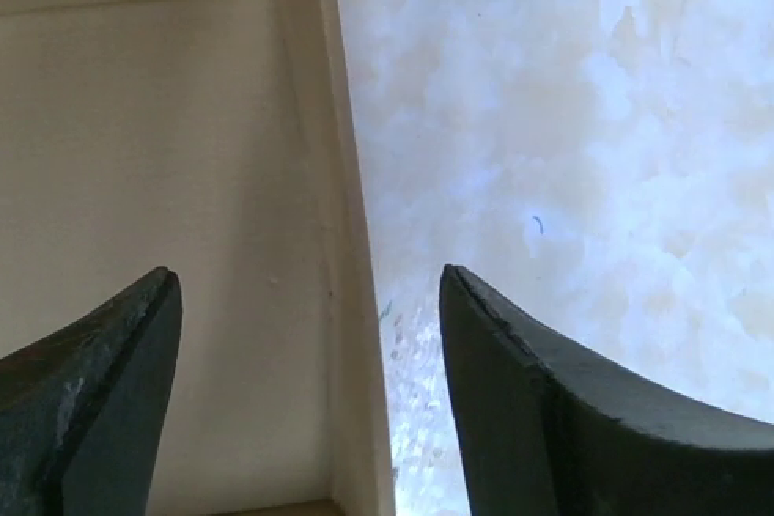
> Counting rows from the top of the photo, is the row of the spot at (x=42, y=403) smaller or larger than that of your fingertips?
The row number is larger for the spot at (x=42, y=403).
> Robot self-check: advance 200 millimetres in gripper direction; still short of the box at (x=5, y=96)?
no
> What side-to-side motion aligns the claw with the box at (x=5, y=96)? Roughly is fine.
4 inches to the left, roughly.
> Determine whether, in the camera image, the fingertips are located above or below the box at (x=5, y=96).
In the camera image, the fingertips are below the box at (x=5, y=96).
